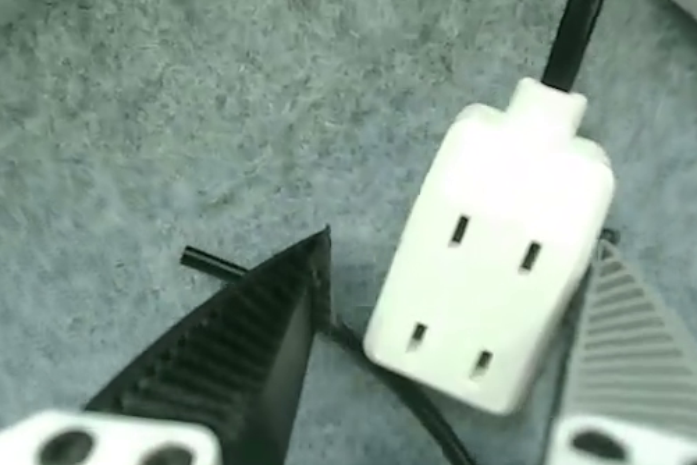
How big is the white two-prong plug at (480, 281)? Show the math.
True size: about 5.5 cm
Edge pixels: (433, 387), (564, 92)
Apparent size = sqrt((564 - 433)^2 + (387 - 92)^2) = 323 px
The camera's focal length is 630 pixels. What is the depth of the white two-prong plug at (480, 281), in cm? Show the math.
Depth = focal length * true size / apparent size = 630 * 5.5 / 323 = 10.7 cm
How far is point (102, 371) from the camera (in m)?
0.145
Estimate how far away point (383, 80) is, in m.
0.126
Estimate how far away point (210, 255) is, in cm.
13.5
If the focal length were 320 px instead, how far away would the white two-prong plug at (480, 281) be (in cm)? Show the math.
Depth = focal length * true size / apparent size = 320 * 5.5 / 323 = 5.4 cm
